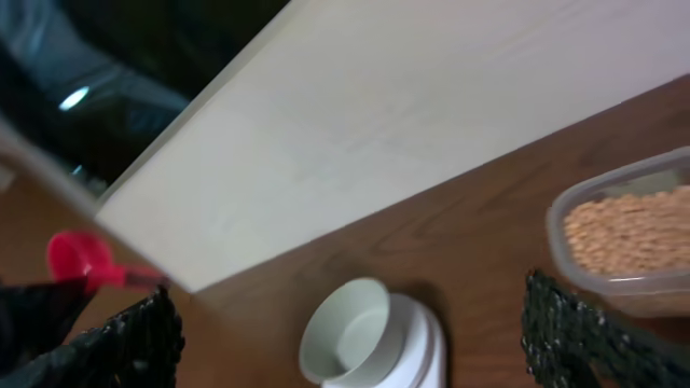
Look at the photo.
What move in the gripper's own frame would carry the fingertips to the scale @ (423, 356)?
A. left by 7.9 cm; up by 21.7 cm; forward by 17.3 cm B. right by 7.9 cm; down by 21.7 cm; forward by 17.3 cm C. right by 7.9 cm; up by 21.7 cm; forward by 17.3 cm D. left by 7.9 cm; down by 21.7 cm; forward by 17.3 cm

B

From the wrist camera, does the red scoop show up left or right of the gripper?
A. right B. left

B

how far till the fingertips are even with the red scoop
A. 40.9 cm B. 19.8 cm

B

